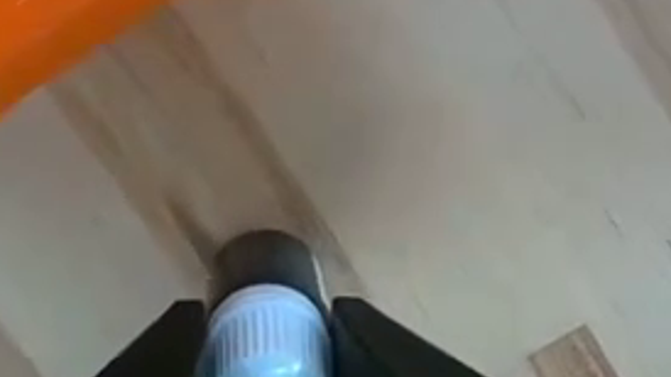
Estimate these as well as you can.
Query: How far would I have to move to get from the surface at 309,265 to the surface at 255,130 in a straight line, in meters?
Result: 0.024m.
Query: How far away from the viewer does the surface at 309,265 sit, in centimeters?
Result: 12.8cm.
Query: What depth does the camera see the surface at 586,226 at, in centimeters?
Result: 14.1cm.
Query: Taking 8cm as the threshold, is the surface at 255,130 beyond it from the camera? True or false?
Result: True.
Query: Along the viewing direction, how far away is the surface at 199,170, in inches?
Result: 5.2in.
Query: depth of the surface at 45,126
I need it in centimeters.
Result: 12.9cm.
